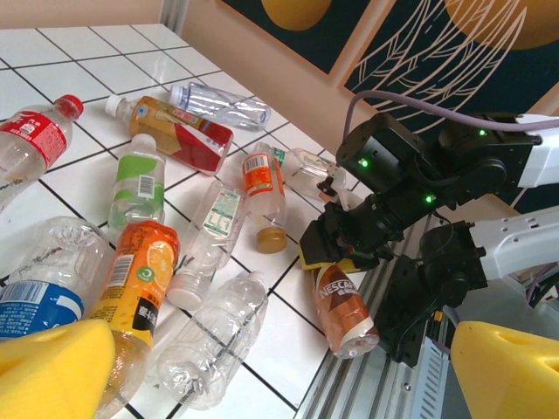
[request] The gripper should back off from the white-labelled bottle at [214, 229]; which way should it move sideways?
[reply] right
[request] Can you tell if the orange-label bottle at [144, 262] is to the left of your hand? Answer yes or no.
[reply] yes
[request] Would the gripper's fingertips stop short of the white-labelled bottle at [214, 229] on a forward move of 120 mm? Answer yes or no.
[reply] yes
